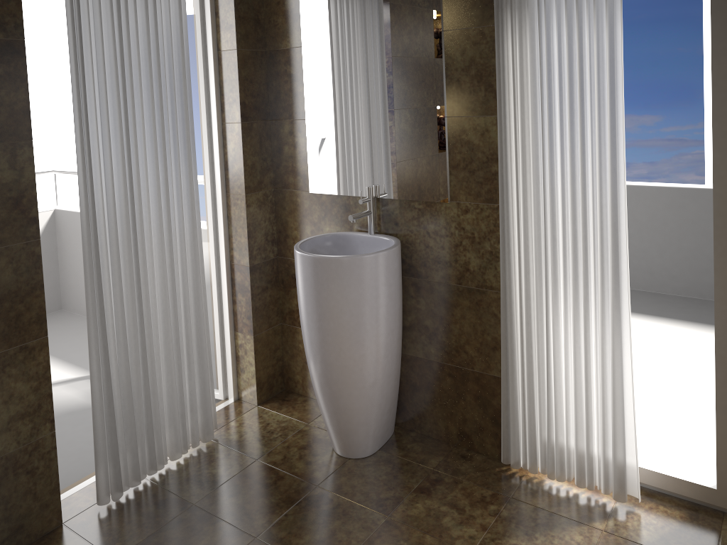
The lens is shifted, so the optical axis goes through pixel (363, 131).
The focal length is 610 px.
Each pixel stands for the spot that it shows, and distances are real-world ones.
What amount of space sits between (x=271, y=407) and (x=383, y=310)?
1022mm

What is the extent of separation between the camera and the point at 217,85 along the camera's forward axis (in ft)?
10.0

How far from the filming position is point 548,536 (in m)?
2.10

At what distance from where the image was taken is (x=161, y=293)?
2.58m

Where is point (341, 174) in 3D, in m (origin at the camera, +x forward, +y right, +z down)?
(2.91, -0.11, 0.21)

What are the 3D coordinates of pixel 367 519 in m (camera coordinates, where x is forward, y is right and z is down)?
(2.22, 0.01, 1.41)

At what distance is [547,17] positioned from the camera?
7.40 feet

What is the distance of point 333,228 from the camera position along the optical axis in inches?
117

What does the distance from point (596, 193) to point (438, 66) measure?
0.80m

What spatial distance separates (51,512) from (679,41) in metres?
17.3

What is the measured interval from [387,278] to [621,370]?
35.9 inches

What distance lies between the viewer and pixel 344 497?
92.4 inches

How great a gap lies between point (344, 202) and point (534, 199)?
95 centimetres

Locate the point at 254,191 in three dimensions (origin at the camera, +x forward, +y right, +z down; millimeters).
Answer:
(3072, -546, 303)

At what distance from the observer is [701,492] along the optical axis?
7.21 feet

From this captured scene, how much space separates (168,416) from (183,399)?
0.08m

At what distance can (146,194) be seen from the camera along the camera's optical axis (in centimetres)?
252

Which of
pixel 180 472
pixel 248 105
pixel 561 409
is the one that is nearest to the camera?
pixel 561 409

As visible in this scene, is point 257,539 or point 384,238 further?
point 384,238

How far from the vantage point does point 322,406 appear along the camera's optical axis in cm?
258

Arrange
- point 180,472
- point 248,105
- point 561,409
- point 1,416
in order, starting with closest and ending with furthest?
1. point 1,416
2. point 561,409
3. point 180,472
4. point 248,105

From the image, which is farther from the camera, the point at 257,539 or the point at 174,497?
the point at 174,497

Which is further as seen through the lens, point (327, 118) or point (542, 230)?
point (327, 118)
